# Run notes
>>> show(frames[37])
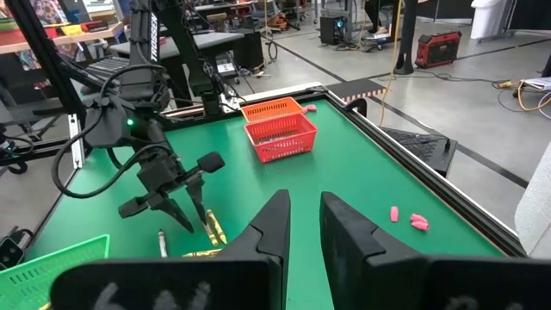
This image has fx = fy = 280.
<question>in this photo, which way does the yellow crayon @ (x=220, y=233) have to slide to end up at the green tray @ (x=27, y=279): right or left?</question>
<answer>left</answer>
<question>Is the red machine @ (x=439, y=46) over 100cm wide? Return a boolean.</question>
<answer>false</answer>
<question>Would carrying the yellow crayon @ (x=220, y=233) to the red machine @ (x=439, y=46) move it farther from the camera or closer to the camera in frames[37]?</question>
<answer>farther</answer>
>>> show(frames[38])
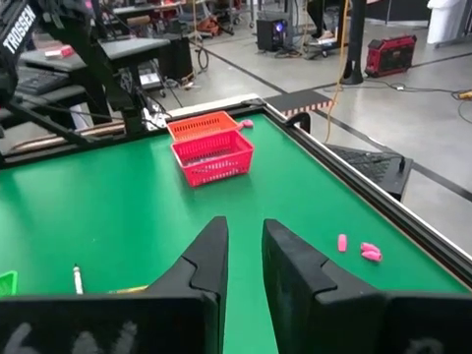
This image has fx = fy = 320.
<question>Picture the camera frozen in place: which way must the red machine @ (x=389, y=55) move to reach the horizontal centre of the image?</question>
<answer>left</answer>
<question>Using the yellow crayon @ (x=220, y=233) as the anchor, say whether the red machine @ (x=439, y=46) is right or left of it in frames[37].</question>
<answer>right</answer>
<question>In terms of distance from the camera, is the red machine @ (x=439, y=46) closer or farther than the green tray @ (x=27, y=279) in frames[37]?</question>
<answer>farther</answer>
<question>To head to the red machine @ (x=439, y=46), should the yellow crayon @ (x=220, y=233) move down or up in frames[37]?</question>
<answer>up</answer>
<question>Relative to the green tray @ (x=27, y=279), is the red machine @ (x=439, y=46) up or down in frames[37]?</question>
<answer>up</answer>
